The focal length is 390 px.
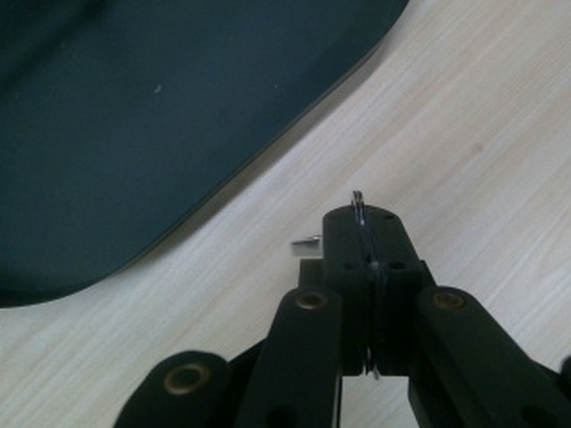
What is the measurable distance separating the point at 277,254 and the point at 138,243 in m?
0.070

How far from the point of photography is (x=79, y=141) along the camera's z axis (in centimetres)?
19.8

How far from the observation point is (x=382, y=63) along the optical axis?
0.207 metres

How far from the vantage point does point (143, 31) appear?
7.84 inches

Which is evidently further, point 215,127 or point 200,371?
point 215,127

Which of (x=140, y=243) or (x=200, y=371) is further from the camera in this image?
(x=140, y=243)

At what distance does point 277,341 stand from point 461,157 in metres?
0.186

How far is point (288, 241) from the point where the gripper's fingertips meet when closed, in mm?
95

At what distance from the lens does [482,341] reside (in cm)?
5.8

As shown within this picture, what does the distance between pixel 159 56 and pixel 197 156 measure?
5.3cm

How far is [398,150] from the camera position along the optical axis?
208 mm

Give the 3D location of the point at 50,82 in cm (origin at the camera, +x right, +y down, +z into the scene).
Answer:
(-11.3, -6.3, 19.7)

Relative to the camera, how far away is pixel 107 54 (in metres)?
0.198

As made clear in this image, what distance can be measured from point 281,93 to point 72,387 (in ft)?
0.593

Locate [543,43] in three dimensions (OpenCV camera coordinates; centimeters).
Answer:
(15.1, -10.0, 21.2)

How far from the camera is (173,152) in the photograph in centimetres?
20.1

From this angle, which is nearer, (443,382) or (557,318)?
(443,382)

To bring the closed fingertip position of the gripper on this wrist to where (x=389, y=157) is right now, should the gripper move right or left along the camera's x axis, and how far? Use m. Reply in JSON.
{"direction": "right", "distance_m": 0.037}

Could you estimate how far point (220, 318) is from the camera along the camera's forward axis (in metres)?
0.204

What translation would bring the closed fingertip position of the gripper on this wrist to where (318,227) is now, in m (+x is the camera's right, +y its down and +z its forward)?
(-0.002, 0.000, 0.094)

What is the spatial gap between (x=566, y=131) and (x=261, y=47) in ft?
0.598

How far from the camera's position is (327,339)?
6.2 cm

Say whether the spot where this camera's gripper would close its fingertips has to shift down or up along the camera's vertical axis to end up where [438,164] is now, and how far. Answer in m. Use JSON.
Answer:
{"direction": "up", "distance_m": 0.035}

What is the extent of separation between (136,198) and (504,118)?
0.672 feet

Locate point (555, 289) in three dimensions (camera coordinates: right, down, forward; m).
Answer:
(0.160, 0.045, 0.214)
